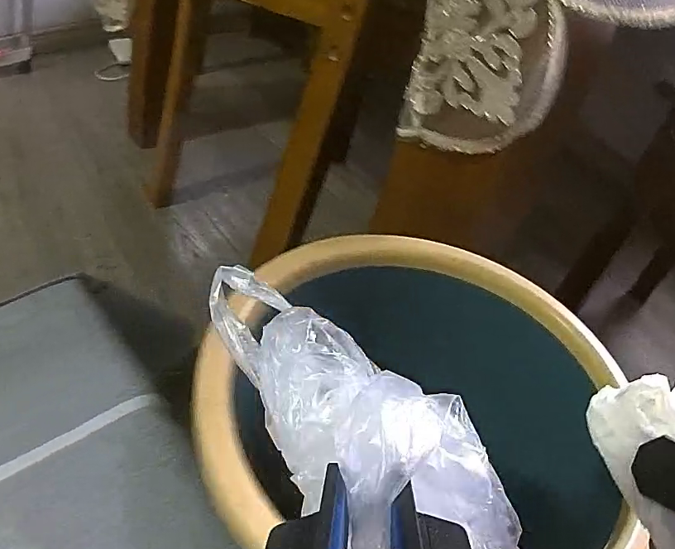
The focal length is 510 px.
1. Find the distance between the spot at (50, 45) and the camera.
Approx. 1.270 metres.
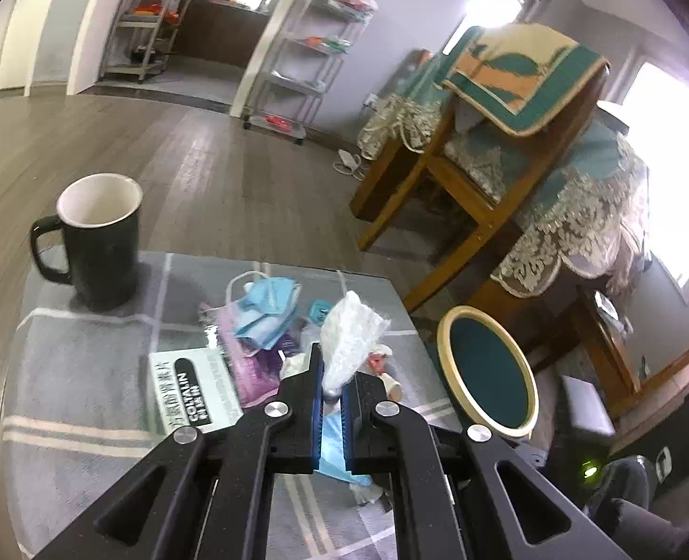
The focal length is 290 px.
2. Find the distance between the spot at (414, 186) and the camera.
Approx. 0.850 metres.
